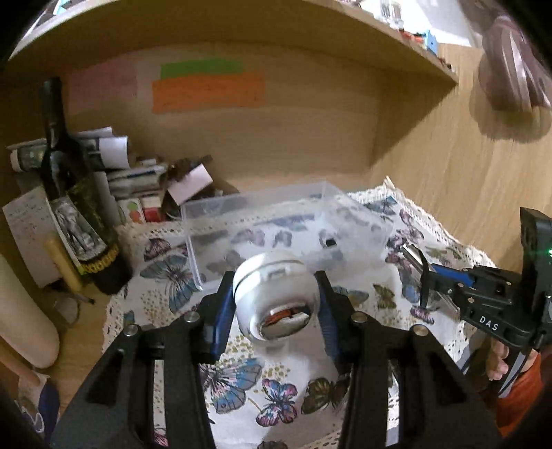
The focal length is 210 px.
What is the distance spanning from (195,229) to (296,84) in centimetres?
33.5

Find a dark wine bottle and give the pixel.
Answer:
(76, 193)

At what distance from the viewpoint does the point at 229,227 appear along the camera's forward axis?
362 mm

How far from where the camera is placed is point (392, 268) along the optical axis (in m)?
0.30

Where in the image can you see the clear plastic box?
[207, 207]

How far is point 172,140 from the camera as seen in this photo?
331mm

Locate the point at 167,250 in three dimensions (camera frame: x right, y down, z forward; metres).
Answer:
(-0.167, 0.042, 0.292)

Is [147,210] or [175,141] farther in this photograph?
[175,141]

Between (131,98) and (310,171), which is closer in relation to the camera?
(131,98)

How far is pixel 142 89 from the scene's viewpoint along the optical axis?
0.835ft

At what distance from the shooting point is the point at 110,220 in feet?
0.75

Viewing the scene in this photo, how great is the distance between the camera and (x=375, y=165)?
1.719 feet

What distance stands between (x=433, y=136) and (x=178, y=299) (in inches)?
21.62

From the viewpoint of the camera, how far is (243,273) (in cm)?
10.2

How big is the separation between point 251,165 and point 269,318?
1.234ft

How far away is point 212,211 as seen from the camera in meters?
0.32

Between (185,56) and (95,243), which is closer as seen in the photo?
(95,243)

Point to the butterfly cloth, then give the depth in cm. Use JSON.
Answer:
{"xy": [242, 380], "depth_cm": 16.2}

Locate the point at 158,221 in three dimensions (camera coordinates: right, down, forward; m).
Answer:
(-0.181, -0.002, 0.290)

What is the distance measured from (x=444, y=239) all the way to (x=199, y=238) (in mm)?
494
